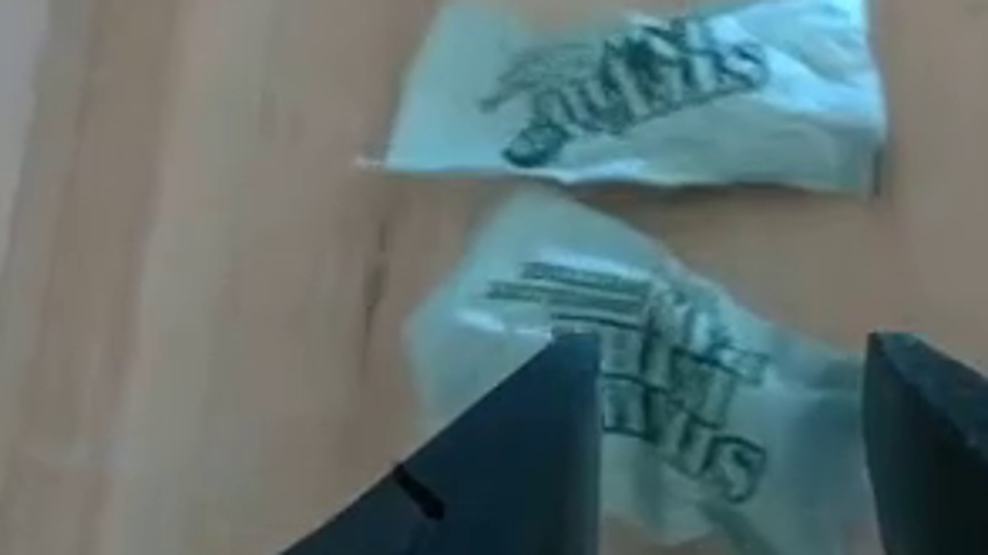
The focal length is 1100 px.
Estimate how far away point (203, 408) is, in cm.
14.0
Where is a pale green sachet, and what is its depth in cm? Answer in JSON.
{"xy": [720, 92], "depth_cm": 12.1}
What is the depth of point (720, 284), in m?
0.123
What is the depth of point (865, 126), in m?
0.118
